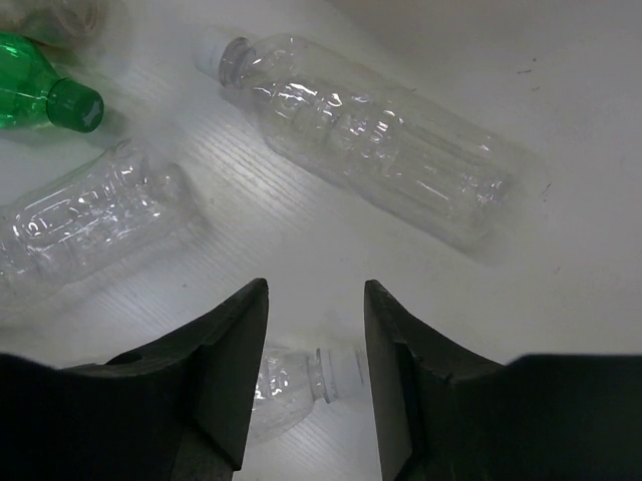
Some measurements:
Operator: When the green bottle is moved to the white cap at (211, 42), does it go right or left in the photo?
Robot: right
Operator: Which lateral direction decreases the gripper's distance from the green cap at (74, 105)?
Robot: left
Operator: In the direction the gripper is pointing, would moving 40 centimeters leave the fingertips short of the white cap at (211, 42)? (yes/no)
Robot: no
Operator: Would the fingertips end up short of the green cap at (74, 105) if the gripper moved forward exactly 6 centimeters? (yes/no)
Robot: yes
